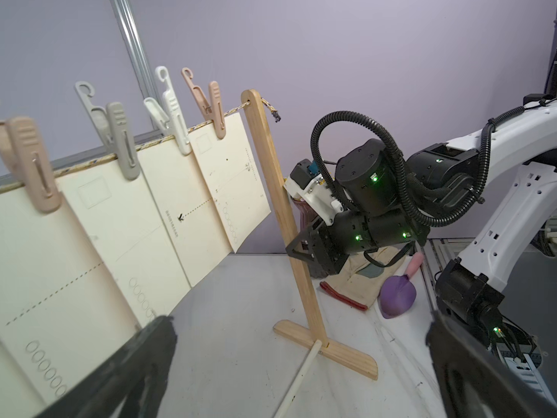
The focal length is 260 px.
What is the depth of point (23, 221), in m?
0.16
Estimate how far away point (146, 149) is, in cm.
23.2
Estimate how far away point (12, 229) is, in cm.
15.9
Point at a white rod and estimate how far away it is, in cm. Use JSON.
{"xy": [289, 397], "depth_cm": 43.5}
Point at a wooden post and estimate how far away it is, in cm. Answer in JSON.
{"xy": [338, 351], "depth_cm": 48.8}
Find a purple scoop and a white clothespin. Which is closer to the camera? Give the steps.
Purple scoop: pixel (396, 297), depth ≈ 57.0 cm
White clothespin: pixel (108, 119), depth ≈ 20.3 cm
Compare the depths: 20.3 < 57.0
Closer to the camera: white clothespin
